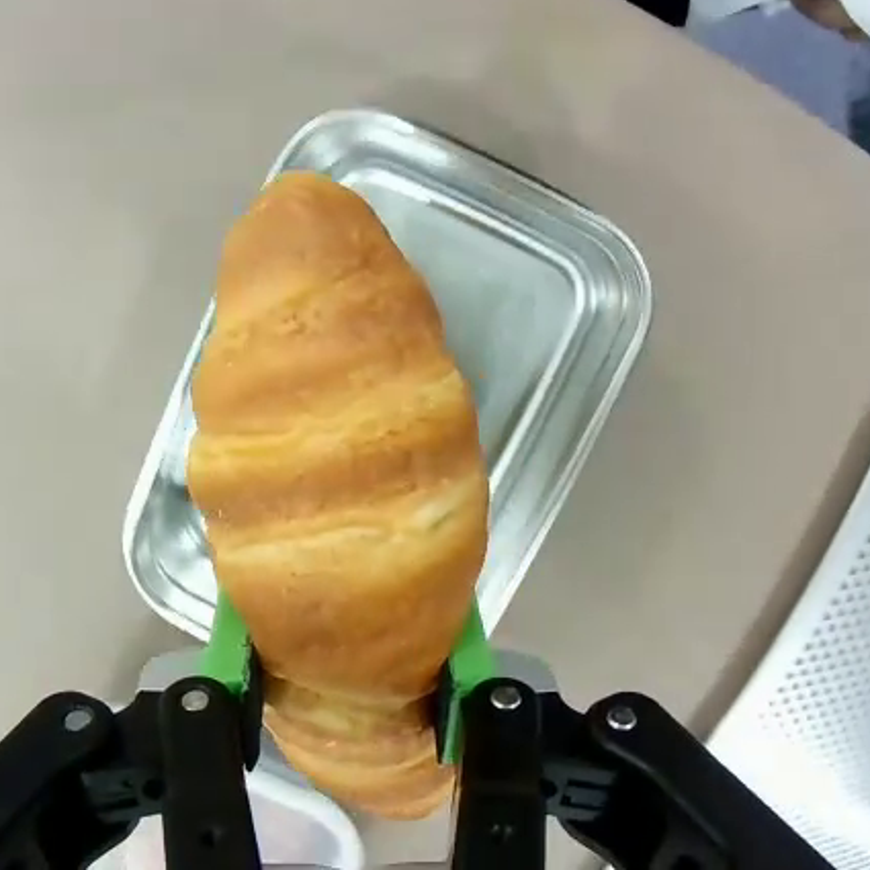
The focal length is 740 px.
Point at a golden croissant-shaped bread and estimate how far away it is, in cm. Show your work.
Location: (340, 484)
Endpoints: (191, 496), (488, 496)
Size in the image = 488 - 191 = 297 px
True size: about 4.9 cm
Distance from the camera = focal length * true size / size in the image = 740 * 4.9 / 297 = 12.2 cm
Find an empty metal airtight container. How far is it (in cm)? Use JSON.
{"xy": [553, 277], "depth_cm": 26.7}
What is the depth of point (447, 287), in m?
0.274
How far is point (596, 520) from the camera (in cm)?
28.5
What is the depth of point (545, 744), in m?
0.099
